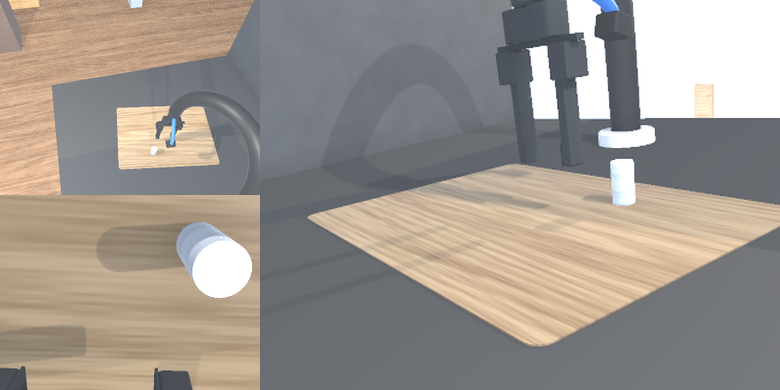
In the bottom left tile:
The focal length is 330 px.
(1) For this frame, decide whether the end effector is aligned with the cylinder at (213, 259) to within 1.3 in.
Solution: no
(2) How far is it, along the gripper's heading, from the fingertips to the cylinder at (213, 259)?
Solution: 0.005 m
